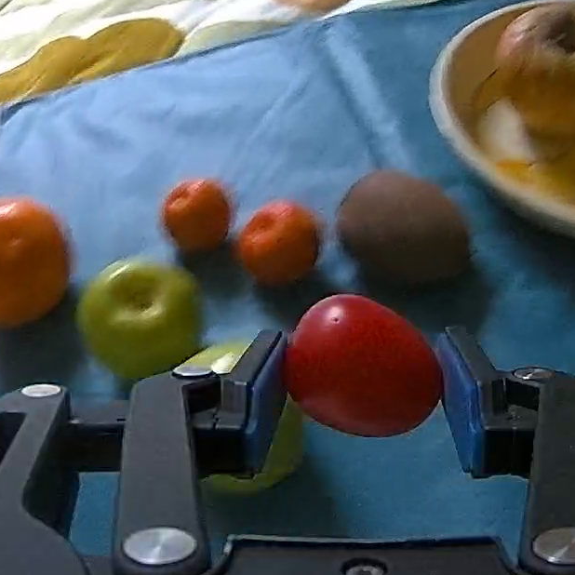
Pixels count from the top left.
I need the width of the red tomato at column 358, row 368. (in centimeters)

3.3 cm

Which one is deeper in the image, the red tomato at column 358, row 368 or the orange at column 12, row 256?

the orange

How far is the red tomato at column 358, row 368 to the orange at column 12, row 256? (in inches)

8.6 in

